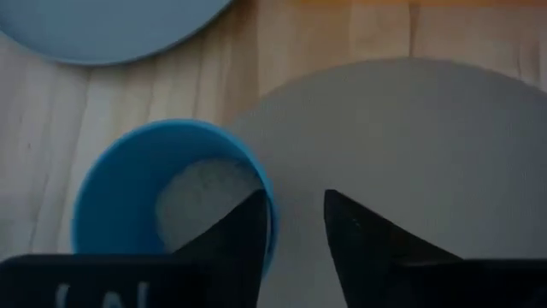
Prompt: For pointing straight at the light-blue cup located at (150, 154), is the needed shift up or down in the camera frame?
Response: Up

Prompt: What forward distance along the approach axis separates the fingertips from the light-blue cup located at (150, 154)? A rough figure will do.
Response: 3 cm

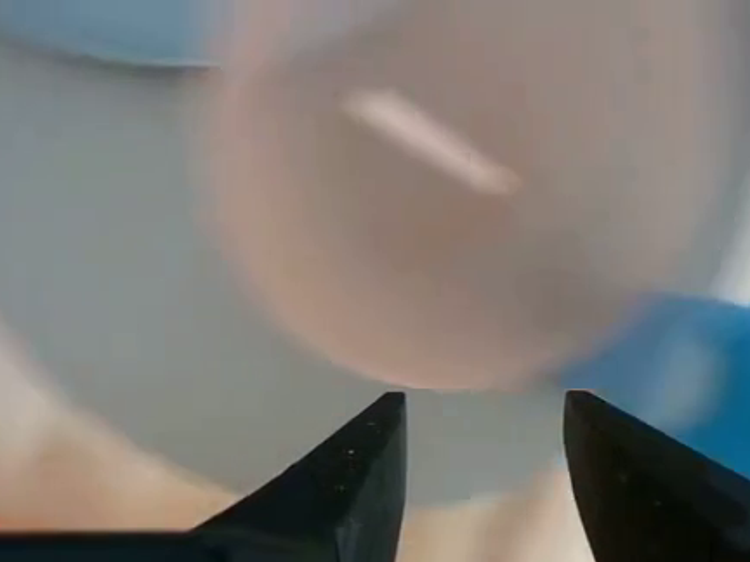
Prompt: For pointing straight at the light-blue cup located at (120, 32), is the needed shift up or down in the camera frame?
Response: Up

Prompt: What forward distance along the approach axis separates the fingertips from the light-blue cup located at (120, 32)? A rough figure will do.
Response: 13 cm

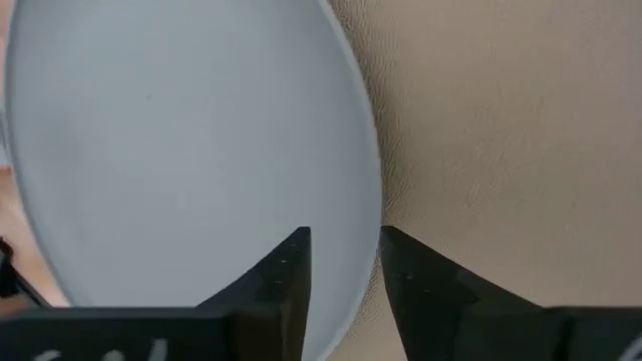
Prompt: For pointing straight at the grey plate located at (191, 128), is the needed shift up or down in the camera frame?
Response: Up

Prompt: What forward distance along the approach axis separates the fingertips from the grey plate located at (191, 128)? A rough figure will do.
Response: 7 cm

